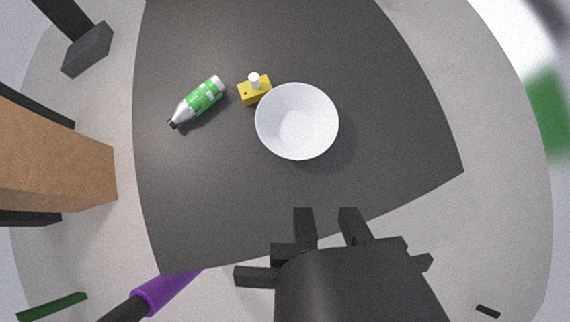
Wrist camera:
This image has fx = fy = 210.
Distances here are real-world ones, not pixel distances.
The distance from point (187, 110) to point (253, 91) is 16.0 centimeters.
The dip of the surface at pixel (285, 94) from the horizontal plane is 53°.
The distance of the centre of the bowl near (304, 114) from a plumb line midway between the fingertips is 17.6 centimeters.
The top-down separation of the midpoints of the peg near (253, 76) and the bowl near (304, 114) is 13.6 centimeters.
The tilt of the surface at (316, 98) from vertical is 36°.
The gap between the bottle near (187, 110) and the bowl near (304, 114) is 10.4 centimeters.
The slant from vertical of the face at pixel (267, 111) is 37°.
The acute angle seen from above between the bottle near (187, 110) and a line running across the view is 43°.
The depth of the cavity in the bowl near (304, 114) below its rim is 5.8 centimeters.
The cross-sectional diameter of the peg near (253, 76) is 2.4 centimeters.
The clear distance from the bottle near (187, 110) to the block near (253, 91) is 2.7 centimeters.
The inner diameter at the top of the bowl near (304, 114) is 17.5 centimeters.
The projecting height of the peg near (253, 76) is 3.7 centimeters.
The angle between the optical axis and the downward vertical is 11°.
